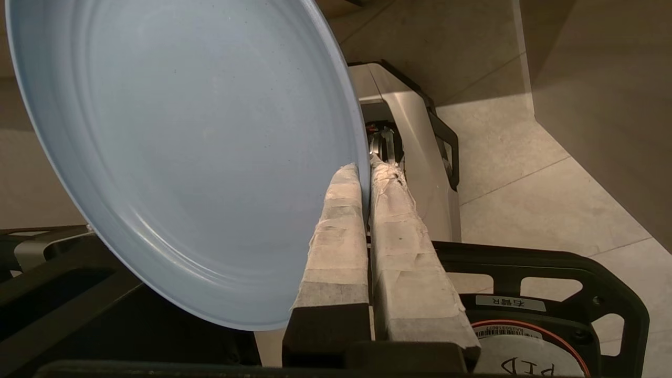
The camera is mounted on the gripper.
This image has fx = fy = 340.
Input: Estimate the camera's range to the spot at pixel (612, 232). Use millimeters. Return JSON.
Output: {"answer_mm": 1052}
Input: Give an estimate of the distance between the spot at pixel (352, 48) and the spot at pixel (612, 232). Use millimeters. Return JSON.
Output: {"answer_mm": 998}
Input: Tell me the distance between the camera and the spot at pixel (533, 74). Use millimeters. Return JSON.
Output: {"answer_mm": 882}
Input: How far does the spot at pixel (623, 147) lie from the point of view of this shot? Use millimeters. Return JSON.
Output: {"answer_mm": 396}
Input: ok so the spot at pixel (461, 108) and the spot at pixel (561, 38), which one is further away from the camera in this shot
Return JSON.
Output: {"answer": "spot at pixel (461, 108)"}
Input: Tell me the distance between the camera and the spot at pixel (495, 172). Use millimeters. Return JSON.
Output: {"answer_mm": 1088}
